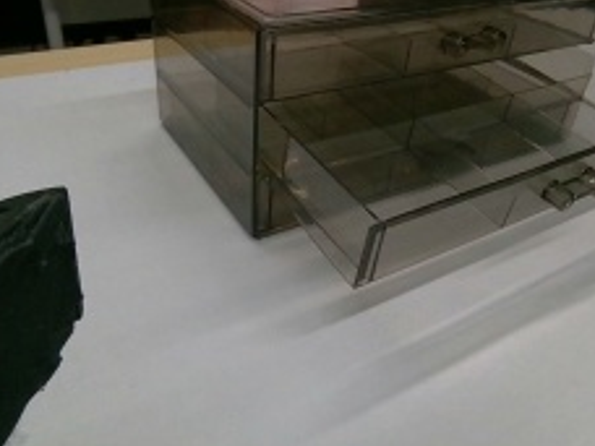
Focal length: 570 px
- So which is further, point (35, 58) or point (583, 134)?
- Point (35, 58).
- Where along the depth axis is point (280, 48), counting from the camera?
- About 8.8 inches.
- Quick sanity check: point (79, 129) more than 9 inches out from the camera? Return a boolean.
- True
